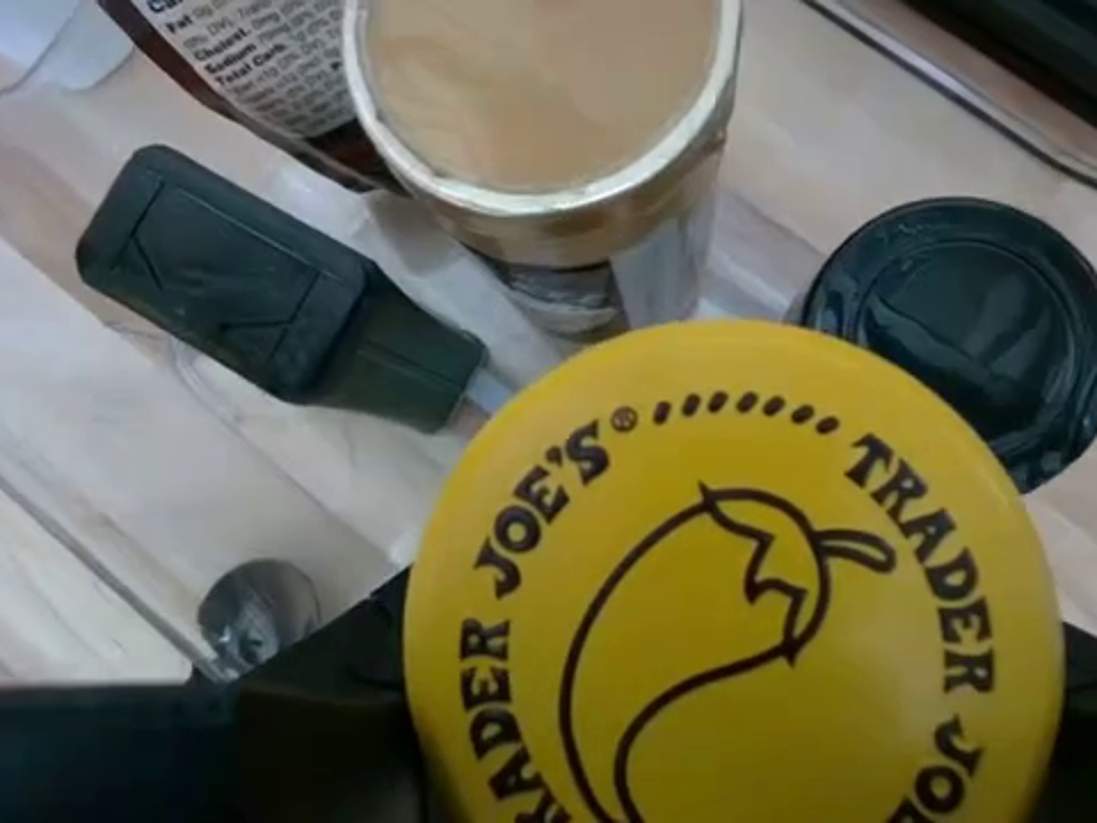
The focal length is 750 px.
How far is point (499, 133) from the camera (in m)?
0.106
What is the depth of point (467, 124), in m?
0.107
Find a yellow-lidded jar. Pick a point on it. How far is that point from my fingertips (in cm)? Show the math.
Where the fingertips would meet: pixel (677, 540), depth ≈ 10.9 cm
Yellow-lidded jar: pixel (732, 597), depth ≈ 5.3 cm
Forward = object depth − fingertip depth = 5.3 − 10.9 = -5.6 cm
Right of the fingertips ≈ -0.1 cm
Down from the fingertips ≈ -0.5 cm
Distance = √(forward² + right² + down²) = √((-5.6)² + (-0.1)² + (-0.5)²) = 5.6 cm
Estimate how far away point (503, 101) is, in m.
0.107
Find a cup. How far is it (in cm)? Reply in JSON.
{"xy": [540, 104], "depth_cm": 10.6}
